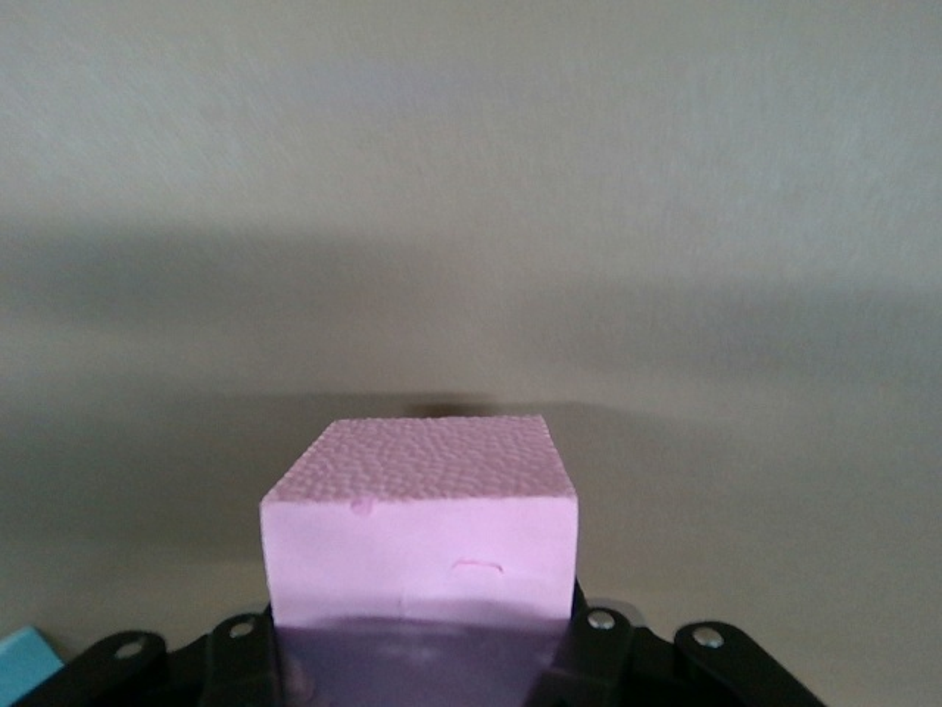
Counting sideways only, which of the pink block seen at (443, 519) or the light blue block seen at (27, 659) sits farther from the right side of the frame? The light blue block.
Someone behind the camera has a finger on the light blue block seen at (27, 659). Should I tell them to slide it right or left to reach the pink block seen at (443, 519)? Right.
